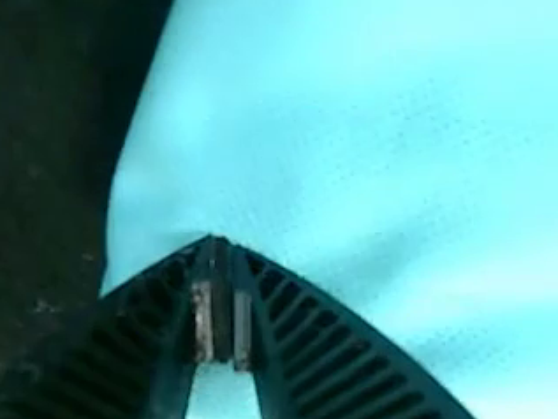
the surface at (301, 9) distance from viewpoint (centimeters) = 12.2
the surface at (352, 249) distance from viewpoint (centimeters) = 14.3
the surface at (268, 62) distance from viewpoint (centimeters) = 12.6
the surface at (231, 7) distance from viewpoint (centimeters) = 12.2
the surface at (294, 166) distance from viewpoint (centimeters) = 13.5
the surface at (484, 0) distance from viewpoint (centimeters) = 12.5
